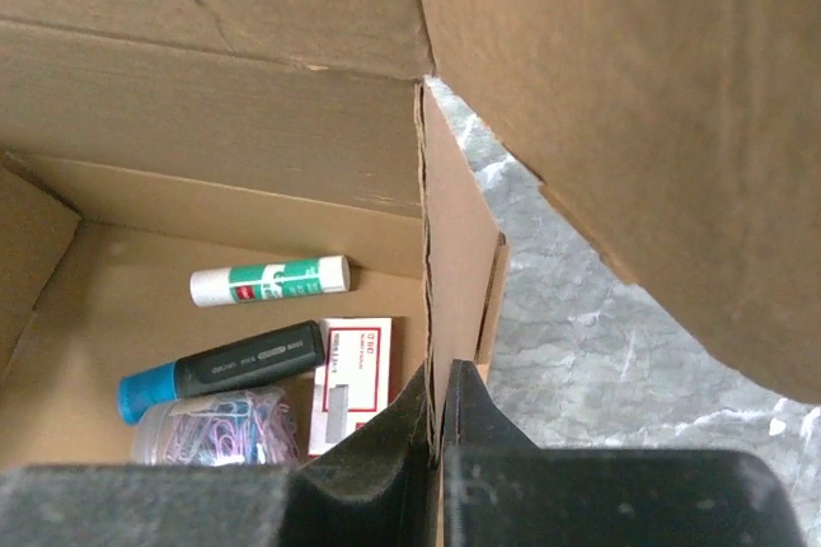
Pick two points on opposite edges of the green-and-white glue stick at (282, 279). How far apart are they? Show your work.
True size ≈ 8.5 cm
Opposite edges: (191, 290), (349, 272)
Apparent size = sqrt((349 - 191)^2 + (290 - 272)^2) = 159 px
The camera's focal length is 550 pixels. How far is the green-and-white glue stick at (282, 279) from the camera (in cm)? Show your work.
Depth = focal length * true size / apparent size = 550 * 8.5 / 159 = 29.4 cm
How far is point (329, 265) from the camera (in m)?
0.290
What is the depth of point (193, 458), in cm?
23.1
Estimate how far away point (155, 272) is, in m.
0.313
